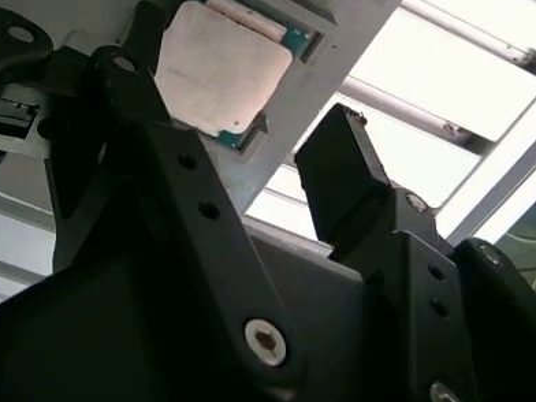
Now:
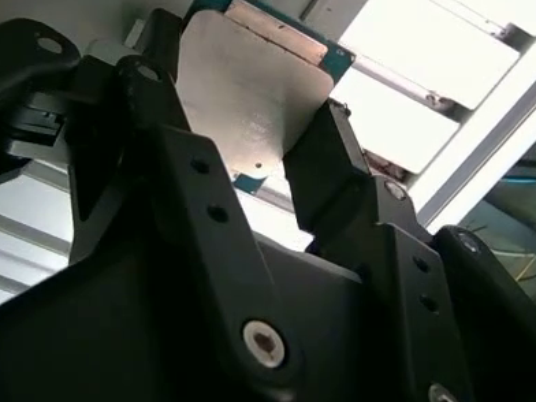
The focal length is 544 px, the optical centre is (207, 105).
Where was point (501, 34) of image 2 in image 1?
[523, 60]
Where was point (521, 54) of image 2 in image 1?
out of view
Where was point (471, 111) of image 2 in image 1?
[493, 143]
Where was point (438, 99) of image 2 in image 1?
[456, 128]
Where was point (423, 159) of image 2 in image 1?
[443, 193]
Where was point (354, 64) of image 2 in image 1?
[365, 100]
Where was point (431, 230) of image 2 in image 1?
hidden
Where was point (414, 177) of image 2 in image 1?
[434, 211]
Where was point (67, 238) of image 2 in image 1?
hidden
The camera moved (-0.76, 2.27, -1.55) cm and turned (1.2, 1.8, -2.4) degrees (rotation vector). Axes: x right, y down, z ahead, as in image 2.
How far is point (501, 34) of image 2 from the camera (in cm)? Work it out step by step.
Match in image 1: (523, 60)
Lens distortion: small
Without the rotation = (523, 60) rotated by (-1.2, -1.8, 2.4) degrees = (502, 85)
Shift in y = 85 - 34 = 51 px
Pixels from centre = 85 - 105 = -20 px
Depth = (focal length × move down - pixels from centre × move ahead) / shift = (544 × 2.27 - (-20) × (-1.55)) / 51 = (1234.88 - 31) / 51 = 1203.88 / 51 = 23.6 cm
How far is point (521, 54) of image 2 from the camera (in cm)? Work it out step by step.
Match in image 1: out of view, so can't triangulate
Estimated depth ≈ 23.1 cm
